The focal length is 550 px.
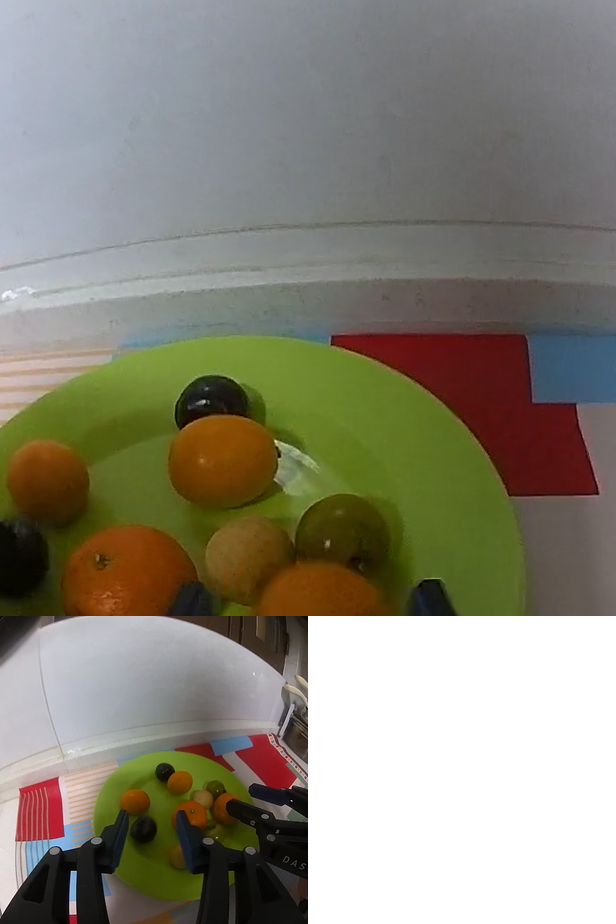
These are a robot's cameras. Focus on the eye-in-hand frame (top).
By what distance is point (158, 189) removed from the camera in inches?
9.37

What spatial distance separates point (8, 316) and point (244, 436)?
16.8 centimetres

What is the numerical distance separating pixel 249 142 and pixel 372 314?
0.09 meters

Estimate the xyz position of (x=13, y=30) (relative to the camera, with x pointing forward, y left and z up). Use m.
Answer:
(0.196, 0.124, 0.130)

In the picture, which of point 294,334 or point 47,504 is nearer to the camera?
point 47,504

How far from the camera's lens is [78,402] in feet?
0.74

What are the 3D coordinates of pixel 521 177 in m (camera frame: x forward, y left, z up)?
(0.217, -0.087, 0.058)

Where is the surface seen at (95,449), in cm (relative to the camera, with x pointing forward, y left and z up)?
(21.0, 8.8, -5.5)

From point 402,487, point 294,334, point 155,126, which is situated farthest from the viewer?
point 294,334

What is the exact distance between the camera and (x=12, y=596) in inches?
5.91

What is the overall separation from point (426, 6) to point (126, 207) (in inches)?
6.04

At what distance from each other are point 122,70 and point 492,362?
198 millimetres

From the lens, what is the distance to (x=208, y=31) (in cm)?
19.8

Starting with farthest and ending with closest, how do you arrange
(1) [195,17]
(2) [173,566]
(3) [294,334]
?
1. (3) [294,334]
2. (1) [195,17]
3. (2) [173,566]

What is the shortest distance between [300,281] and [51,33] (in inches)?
6.18

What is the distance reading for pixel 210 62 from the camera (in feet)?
0.67

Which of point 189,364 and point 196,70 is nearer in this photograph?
point 196,70

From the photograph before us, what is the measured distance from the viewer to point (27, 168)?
234 mm

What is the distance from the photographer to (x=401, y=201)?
9.07 inches

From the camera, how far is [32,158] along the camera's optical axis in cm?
23.2

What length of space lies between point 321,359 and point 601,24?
181 mm

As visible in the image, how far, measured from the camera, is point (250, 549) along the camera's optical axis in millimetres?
144
